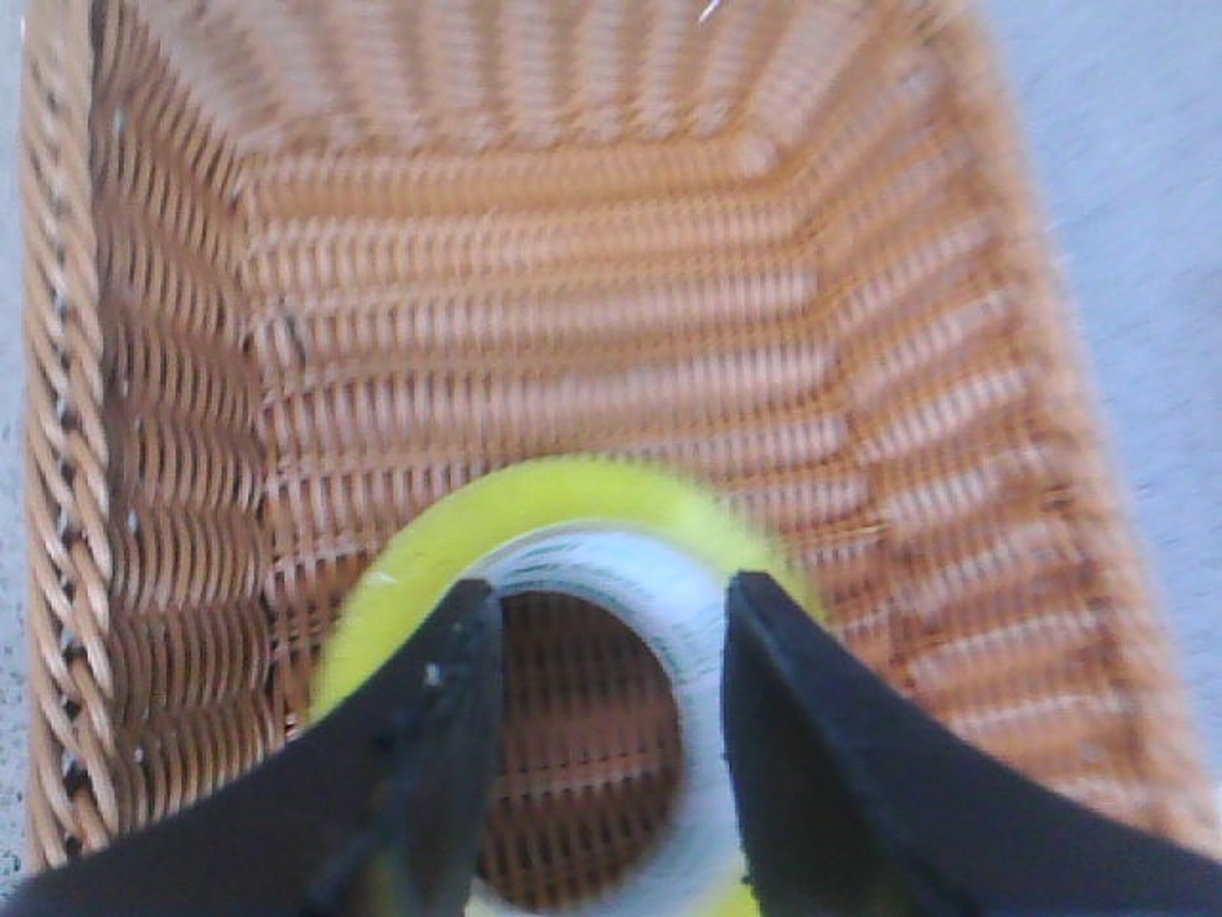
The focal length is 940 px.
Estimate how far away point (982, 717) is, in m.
0.254
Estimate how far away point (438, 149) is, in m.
0.283
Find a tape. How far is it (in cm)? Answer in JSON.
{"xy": [621, 535], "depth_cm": 21.2}
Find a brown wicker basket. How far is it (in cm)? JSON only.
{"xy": [371, 253], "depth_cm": 27.4}
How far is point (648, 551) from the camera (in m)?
0.212
